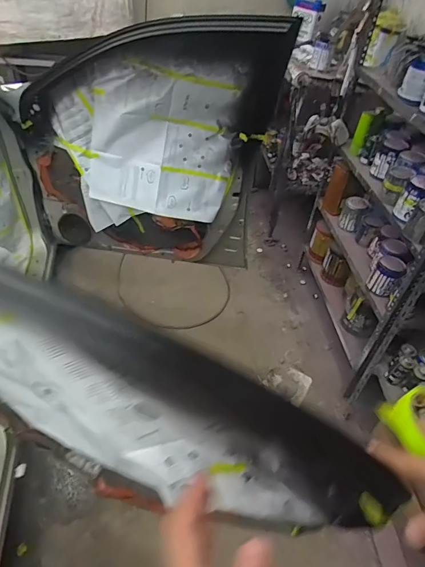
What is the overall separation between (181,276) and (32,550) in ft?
4.502

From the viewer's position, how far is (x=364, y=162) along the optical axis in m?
1.514

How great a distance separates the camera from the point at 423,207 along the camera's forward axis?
1127 mm

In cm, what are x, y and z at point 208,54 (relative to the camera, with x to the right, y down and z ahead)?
(-1.3, -70.9, 116.2)

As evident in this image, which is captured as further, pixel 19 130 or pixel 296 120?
pixel 296 120

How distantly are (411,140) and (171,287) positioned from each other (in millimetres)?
1356

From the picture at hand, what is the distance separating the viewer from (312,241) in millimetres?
2010

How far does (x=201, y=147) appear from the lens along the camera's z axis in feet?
4.672

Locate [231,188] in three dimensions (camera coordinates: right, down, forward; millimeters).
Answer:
(78, -388, 1527)

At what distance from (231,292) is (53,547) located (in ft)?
4.607

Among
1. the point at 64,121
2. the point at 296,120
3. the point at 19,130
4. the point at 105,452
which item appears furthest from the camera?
the point at 296,120

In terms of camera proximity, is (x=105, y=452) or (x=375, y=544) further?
(x=375, y=544)

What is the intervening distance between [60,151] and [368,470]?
1521 mm

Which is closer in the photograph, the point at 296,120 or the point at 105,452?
the point at 105,452

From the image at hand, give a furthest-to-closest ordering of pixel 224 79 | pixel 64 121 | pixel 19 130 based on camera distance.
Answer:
pixel 19 130
pixel 64 121
pixel 224 79

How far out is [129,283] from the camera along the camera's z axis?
2.135m

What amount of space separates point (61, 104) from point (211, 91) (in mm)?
549

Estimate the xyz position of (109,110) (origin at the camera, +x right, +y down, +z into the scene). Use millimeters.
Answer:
(-367, -619, 1342)

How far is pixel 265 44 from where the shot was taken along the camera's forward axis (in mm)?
1105

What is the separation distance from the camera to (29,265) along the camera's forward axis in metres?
1.808

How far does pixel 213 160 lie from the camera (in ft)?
4.767

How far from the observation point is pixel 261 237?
250.3 centimetres

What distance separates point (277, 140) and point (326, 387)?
1.514m
